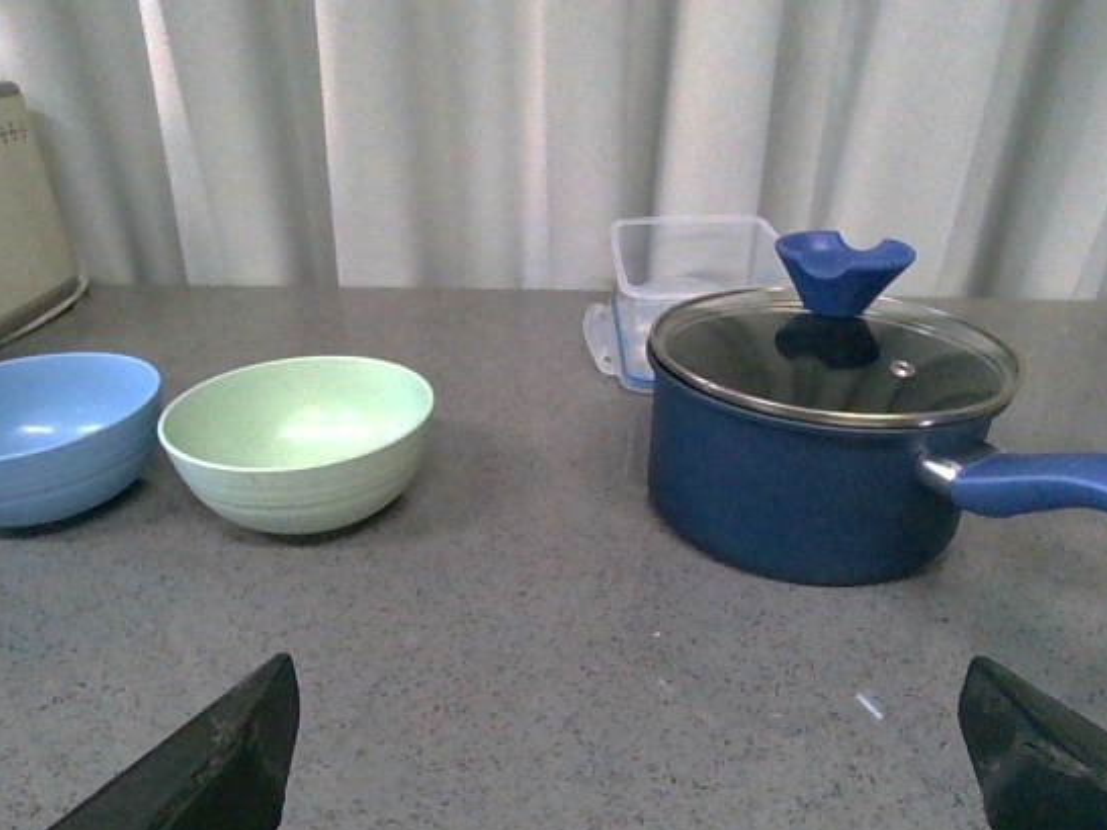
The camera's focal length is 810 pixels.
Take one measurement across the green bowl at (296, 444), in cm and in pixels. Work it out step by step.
True size ~ 12.3 cm
Edge pixels: (164, 445), (423, 445)
Size in pixels = 423 - 164 = 259 px
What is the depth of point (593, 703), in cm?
30.7
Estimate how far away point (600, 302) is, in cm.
71.8
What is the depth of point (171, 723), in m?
0.30
